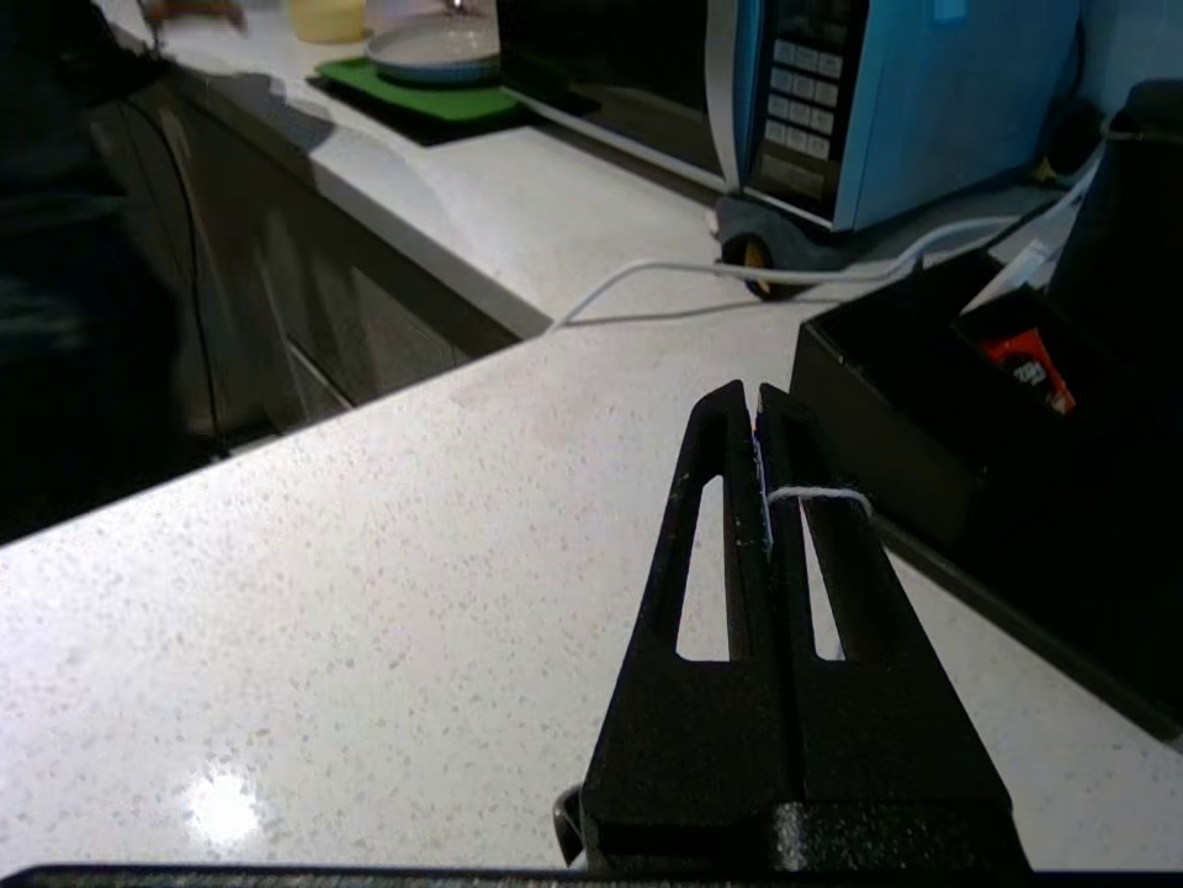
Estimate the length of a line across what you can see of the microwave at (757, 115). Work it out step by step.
Physical span ~ 50.0 cm
Edges: (544, 115), (1045, 115)
Span in the image = 1045 - 544 = 501 px
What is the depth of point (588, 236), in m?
0.688
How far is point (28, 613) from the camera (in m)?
0.358
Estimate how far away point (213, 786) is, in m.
0.303
